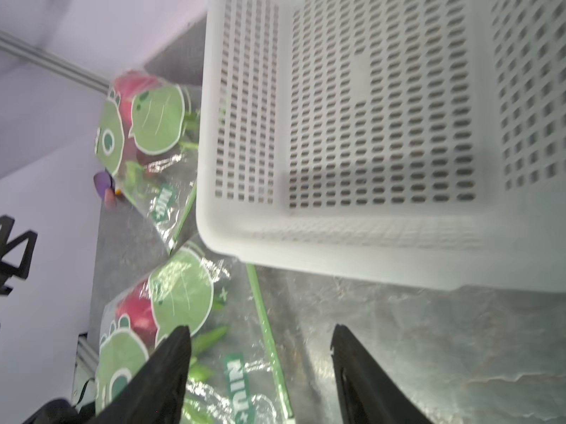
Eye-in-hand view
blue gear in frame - no
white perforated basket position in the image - (376, 128)
